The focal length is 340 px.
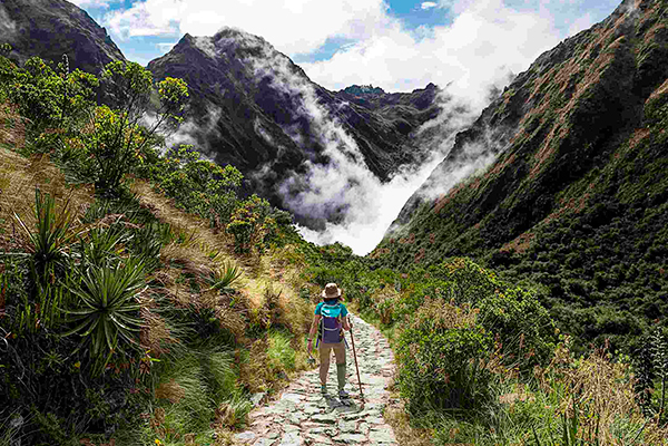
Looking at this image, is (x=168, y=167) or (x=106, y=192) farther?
(x=168, y=167)

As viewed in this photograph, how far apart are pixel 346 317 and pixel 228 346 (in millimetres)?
2113

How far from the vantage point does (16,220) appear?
3.39m

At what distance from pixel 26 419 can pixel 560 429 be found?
15.2 ft

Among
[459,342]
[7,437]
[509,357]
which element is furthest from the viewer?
[509,357]

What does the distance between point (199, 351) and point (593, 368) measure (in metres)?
5.14

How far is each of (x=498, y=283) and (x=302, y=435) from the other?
19.8 feet

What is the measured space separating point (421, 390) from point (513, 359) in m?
2.19

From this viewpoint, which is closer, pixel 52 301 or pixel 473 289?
pixel 52 301

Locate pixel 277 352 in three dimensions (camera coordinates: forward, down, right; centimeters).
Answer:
(694, 266, -115)

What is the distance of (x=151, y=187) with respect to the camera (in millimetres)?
9367

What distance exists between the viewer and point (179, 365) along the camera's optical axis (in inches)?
179

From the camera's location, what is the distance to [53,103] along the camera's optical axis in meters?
7.80

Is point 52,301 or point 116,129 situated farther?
point 116,129

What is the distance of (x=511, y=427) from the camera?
3.67 metres

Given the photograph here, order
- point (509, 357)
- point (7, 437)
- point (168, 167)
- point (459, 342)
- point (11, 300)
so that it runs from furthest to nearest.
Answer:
point (168, 167) → point (509, 357) → point (459, 342) → point (11, 300) → point (7, 437)

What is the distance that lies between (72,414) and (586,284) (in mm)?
80753

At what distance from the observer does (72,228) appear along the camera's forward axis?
395 cm

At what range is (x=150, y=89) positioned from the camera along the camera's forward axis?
299 inches

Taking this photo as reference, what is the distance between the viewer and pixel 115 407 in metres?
3.29

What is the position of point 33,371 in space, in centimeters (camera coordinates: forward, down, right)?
(279, 122, -247)

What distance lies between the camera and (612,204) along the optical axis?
71625 millimetres

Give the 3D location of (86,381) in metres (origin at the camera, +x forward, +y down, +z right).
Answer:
(3.12, 1.46, -2.29)
